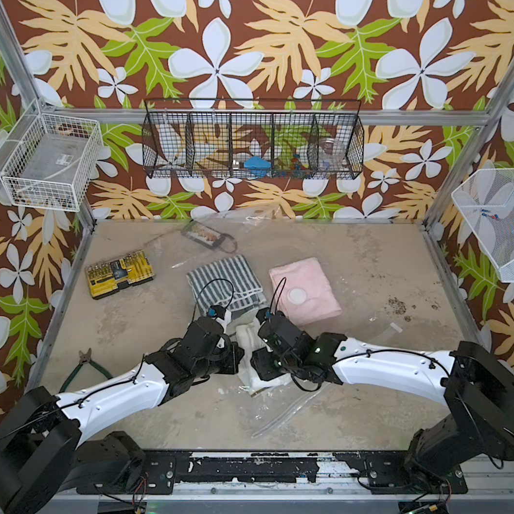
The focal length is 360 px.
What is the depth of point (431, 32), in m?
0.809
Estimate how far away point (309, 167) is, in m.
0.988
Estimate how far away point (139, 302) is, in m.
1.035
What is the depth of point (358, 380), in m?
0.578
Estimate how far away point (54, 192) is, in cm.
79.0
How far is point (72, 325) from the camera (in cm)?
101.7
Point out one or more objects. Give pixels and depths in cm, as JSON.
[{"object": "black wire basket", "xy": [215, 138], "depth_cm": 100.0}, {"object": "black base mounting rail", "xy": [218, 473], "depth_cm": 76.5}, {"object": "white vacuum bag valve", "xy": [296, 295], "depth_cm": 100.2}, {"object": "yellow screwdriver bit case", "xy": [104, 278], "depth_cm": 105.1}, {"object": "black battery holder with wires", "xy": [201, 233], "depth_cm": 117.4}, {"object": "white wire basket", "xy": [49, 161], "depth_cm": 87.6}]
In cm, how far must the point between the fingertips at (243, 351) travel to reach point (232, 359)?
10.9
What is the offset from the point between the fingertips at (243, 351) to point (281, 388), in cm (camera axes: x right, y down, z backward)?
9.3, 9.6, -1.9
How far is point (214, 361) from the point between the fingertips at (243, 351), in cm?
14.7
